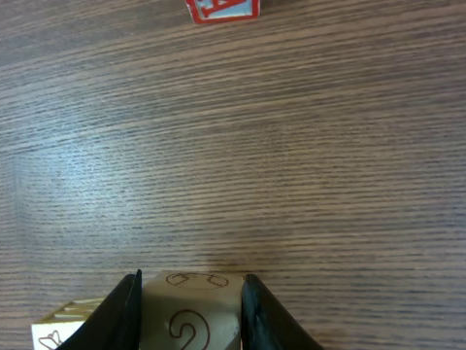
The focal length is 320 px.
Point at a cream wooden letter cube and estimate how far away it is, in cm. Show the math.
Location: (191, 299)
Edge pixels: (142, 311), (240, 311)
Size in pixels = 240 - 142 = 98 px
Physical size ~ 2.6 cm
Depth = focal length * physical size / size in pixels = 320 * 2.6 / 98 = 8.5 cm
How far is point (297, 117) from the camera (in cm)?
13.7
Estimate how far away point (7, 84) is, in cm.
16.8
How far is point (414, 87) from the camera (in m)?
0.127
